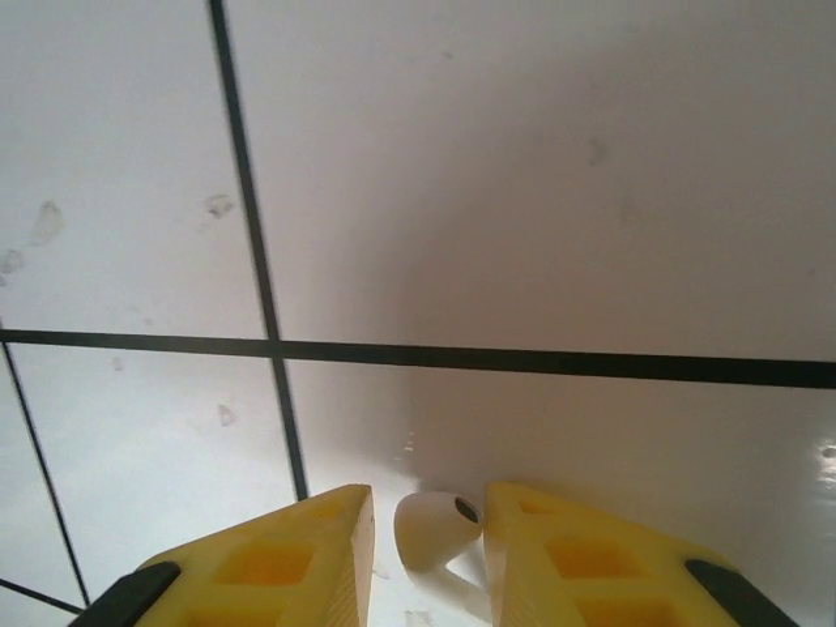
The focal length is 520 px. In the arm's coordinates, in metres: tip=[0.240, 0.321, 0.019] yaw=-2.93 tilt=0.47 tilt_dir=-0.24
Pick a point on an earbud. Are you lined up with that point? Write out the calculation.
Earbud: at (436, 523)
Where the gripper would land: (434, 502)
Offset right in the image ≈ 0.001 m
Offset up in the image ≈ -0.003 m
Image right, in the arm's axes = (cos(yaw), sin(yaw)) = (cos(-2.93), sin(-2.93)) = (-0.978, -0.210)
Image up, in the arm's axes = (-sin(yaw), cos(yaw)) = (0.210, -0.978)
Move = offset right × image right + offset up × image up = 0.001 × (-0.978, -0.210) + (-0.003) × (0.210, -0.978) = (-0.002, 0.003) m
Goal = tip + move = (0.240, 0.321) + (-0.002, 0.003) = (0.238, 0.324) m
Distance to move = √((-0.002)² + 0.003²) = 0.004 m
Lined up (within 0.02 m)? 0.004 < 0.02, so yes
